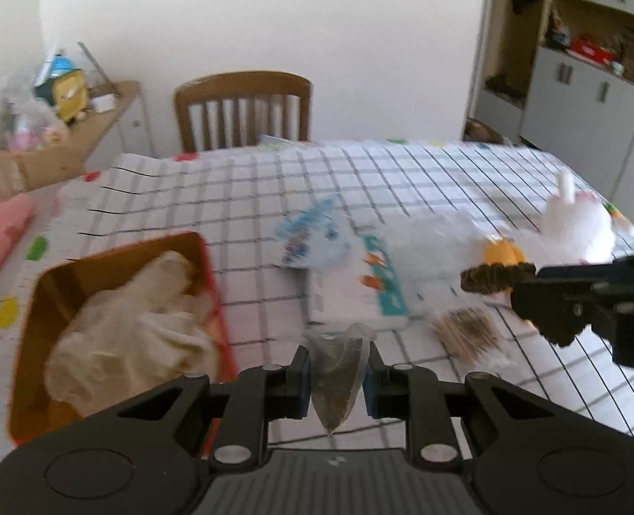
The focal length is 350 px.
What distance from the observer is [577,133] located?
175.5 cm

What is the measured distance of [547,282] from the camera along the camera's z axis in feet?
0.43

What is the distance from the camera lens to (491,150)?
2.044 feet

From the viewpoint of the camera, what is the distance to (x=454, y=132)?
137.8cm

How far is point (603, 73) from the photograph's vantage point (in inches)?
54.72

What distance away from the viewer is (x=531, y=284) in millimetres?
138

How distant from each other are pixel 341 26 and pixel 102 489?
1.28 meters

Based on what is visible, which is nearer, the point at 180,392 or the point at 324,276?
the point at 180,392

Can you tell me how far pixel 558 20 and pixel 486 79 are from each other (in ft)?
3.16

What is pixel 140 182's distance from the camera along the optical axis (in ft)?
1.61

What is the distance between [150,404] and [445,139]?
1.54 meters

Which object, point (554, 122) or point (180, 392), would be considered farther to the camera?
point (554, 122)

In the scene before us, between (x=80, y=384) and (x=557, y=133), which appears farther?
(x=557, y=133)

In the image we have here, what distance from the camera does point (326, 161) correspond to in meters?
0.54

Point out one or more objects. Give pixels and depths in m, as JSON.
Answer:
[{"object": "table", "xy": [434, 174], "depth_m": 0.527}, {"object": "red tin", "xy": [213, 291], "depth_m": 0.253}, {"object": "blue-printed packet", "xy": [311, 235], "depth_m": 0.352}, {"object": "checked tablecloth", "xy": [255, 198], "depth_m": 0.463}, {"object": "flat white pack", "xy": [363, 291], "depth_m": 0.308}]

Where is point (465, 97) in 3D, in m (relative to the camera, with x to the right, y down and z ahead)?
(0.612, -0.677, 1.273)

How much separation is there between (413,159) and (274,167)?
0.23 meters

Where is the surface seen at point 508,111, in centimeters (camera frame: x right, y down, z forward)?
(153.8, -120.7, 237.7)
